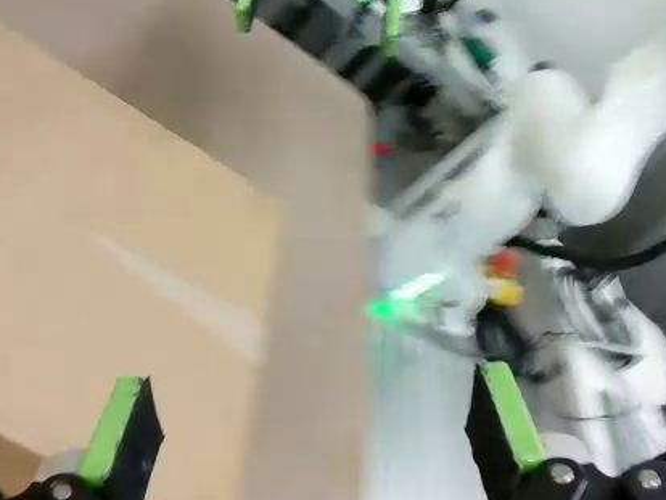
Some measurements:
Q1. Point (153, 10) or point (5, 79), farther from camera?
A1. point (153, 10)

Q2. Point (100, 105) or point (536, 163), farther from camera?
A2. point (536, 163)

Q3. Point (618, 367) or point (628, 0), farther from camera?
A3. point (628, 0)

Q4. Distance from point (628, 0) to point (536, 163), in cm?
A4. 285.5

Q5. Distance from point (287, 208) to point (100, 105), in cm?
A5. 27.8

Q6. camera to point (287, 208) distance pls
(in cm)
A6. 60.4

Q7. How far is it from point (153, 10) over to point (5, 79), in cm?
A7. 39.2

